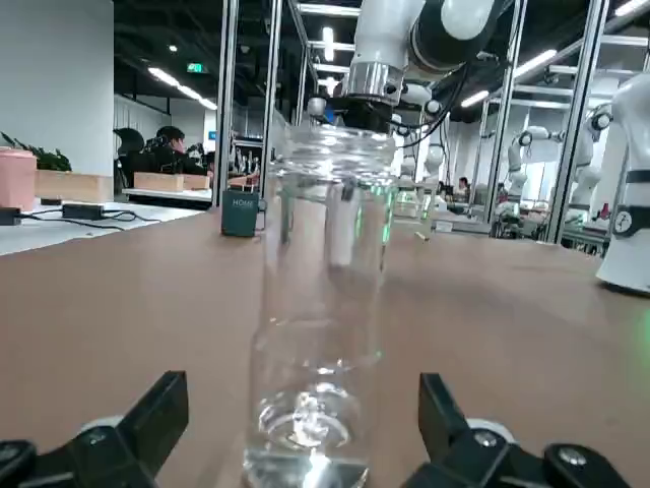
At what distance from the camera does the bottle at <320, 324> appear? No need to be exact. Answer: 17 cm
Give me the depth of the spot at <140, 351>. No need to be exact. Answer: 30 cm
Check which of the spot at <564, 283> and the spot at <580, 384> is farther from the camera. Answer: the spot at <564, 283>
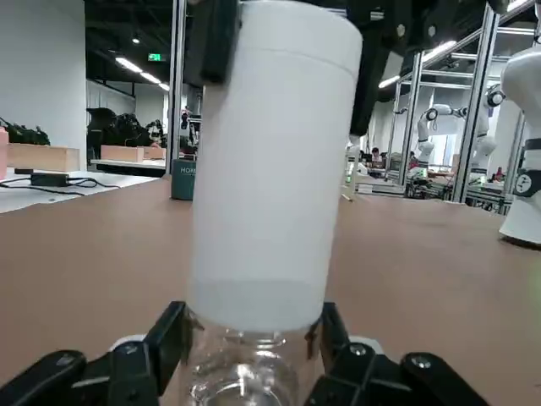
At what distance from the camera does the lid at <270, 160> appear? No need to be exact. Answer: 11 cm
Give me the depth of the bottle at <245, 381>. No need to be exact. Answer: 12 cm
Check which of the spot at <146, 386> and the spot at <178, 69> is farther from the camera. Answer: the spot at <178, 69>
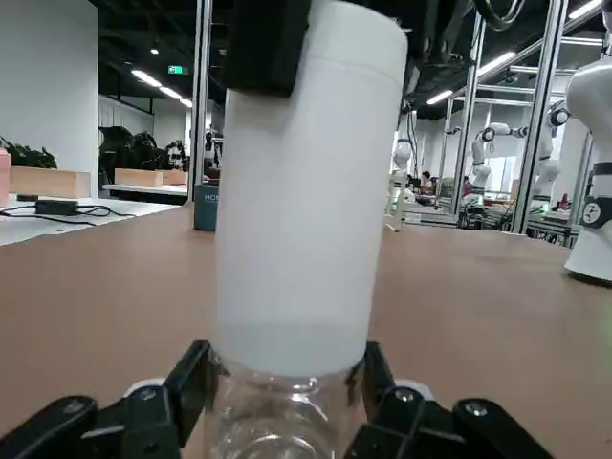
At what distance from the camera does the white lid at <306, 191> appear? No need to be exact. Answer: 11 cm
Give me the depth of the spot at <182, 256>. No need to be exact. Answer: 58 cm
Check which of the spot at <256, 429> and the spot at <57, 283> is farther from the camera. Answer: the spot at <57, 283>
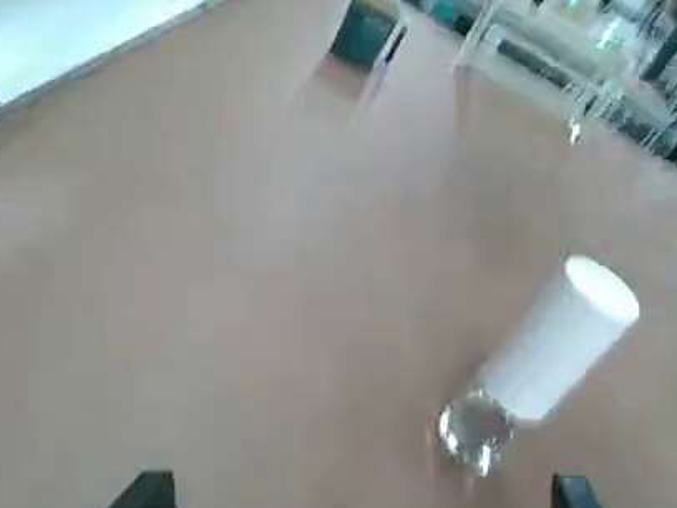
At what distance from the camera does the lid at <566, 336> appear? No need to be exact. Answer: 42 cm
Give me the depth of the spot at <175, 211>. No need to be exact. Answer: 60 cm
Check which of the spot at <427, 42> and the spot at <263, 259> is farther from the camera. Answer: the spot at <427, 42>
